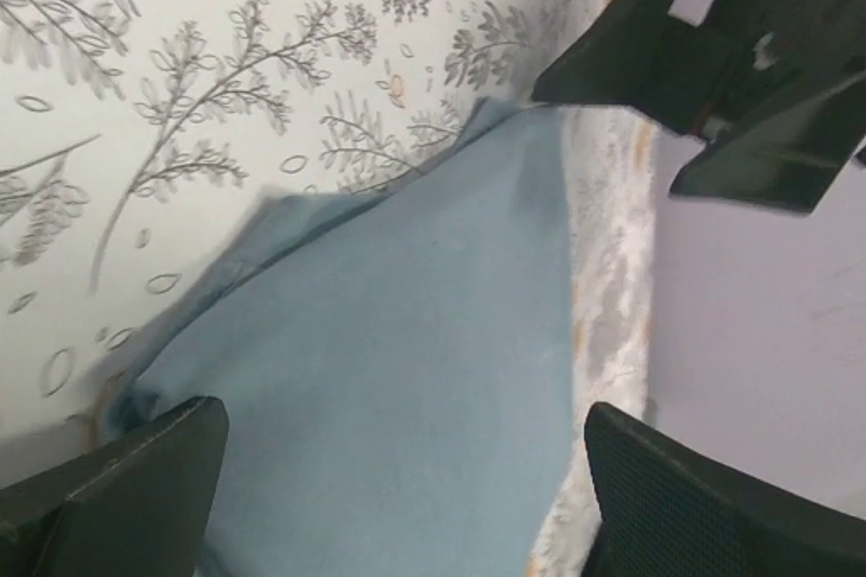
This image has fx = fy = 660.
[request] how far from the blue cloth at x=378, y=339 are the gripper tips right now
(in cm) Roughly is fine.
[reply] 6 centimeters
